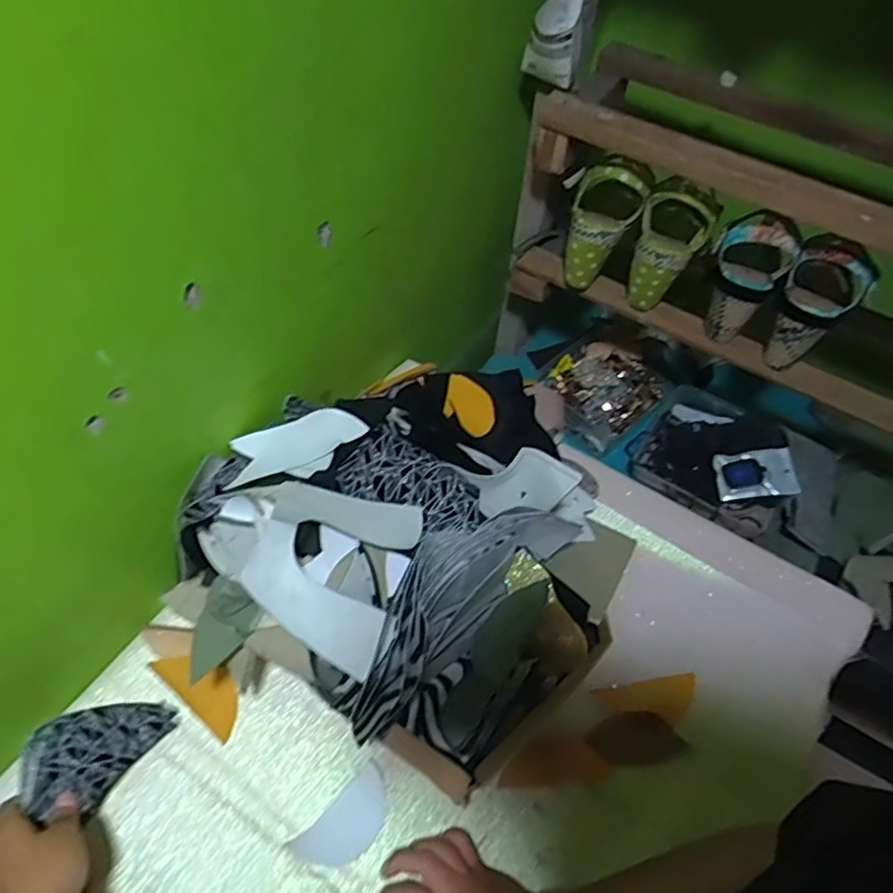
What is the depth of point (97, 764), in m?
0.52
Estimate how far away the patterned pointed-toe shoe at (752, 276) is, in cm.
71.6
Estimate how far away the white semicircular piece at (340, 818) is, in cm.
54.6
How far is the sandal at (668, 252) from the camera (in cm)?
74.2
